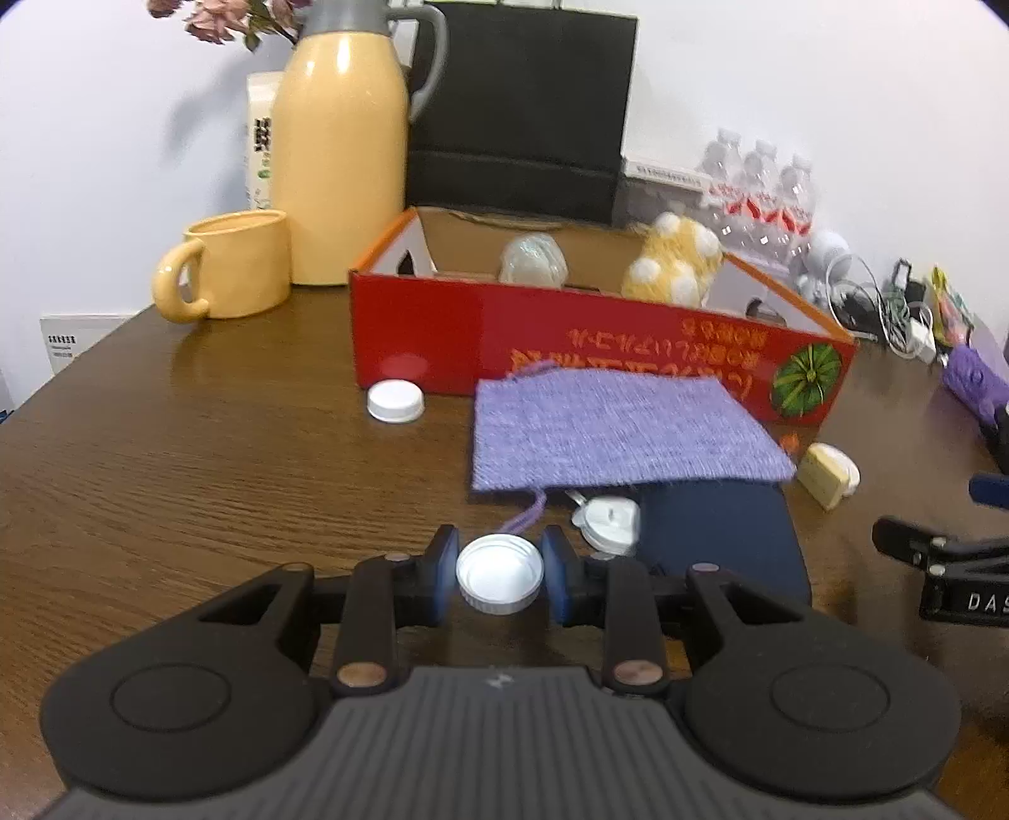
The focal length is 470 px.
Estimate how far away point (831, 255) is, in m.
0.525
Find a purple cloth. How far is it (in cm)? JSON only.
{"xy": [555, 428], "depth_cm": 19.9}
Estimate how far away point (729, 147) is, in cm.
50.0
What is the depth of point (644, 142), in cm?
53.9
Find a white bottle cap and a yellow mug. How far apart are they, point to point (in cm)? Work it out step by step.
White bottle cap: pixel (394, 400), depth ≈ 24.0 cm
Yellow mug: pixel (236, 257), depth ≈ 31.3 cm
Offset across the image ≈ 19.3 cm
Depth offset = 31.3 - 24.0 = 7.3 cm
Distance = √(offset across the image² + depth offset²) = √(19.3² + 7.3²) = 20.6 cm
